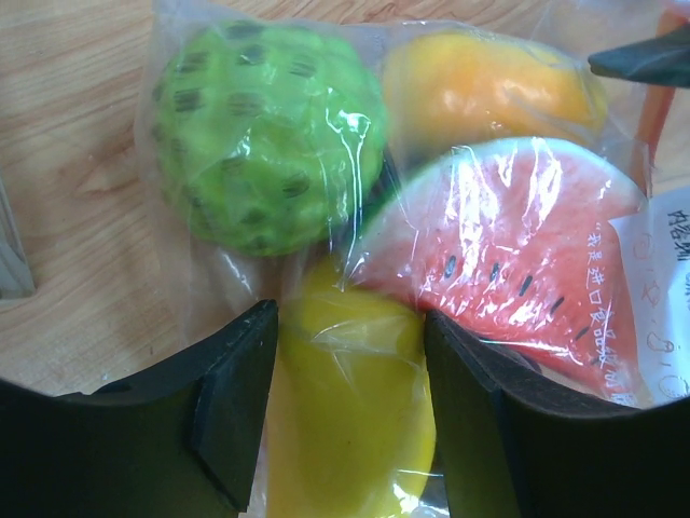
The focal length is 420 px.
- will need to grip the green leafy ball near (x=270, y=128), how wide is it
[cm]
= 6.9
- What's the 3D distance the yellow fruit near (x=353, y=431) to the green leafy ball near (x=270, y=128) in cm?
= 9.2
- From this vantage point, how far off is the yellow fruit near (x=353, y=431) in cm?
= 12.8
